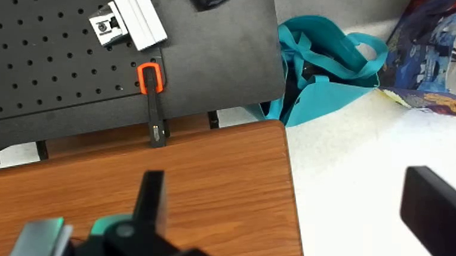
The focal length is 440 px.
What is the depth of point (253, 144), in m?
0.567
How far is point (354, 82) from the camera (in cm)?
105.4
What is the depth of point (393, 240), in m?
1.412
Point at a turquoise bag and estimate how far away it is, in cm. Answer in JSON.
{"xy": [330, 75], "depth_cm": 108.8}
